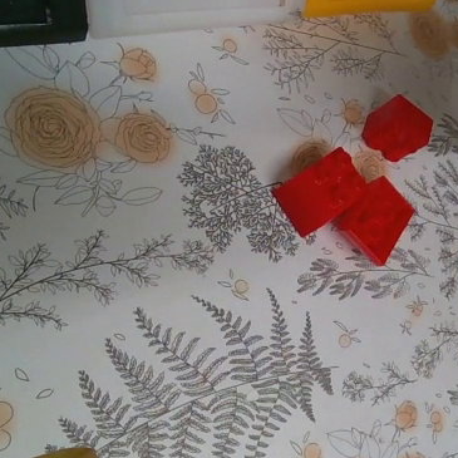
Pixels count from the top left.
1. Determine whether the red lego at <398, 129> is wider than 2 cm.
yep
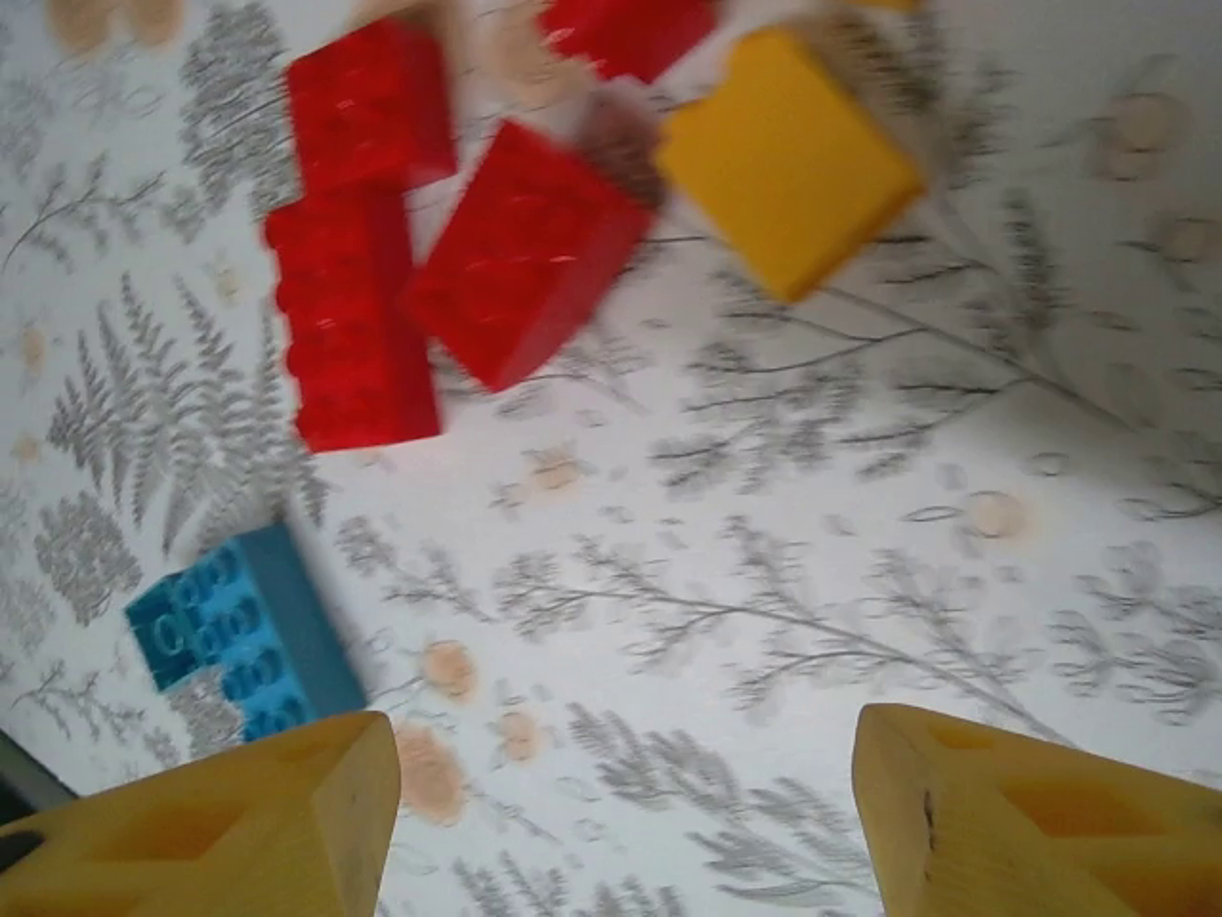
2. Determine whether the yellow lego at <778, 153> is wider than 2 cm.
yep
